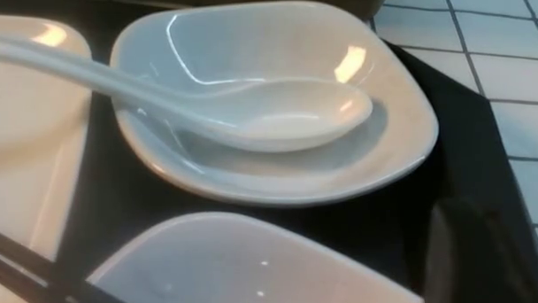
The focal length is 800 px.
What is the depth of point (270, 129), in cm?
33.4
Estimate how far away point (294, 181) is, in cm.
31.0
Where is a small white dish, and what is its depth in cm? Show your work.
Pixel: (242, 283)
Endpoints: (92, 282), (392, 282)
Span in pixels = 392 − 92 = 300 px
Actual span ≈ 9.4 cm
Depth = focal length × actual span ÷ span in pixels = 800 × 9.4 ÷ 300 = 25.1 cm
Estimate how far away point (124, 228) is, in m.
0.289
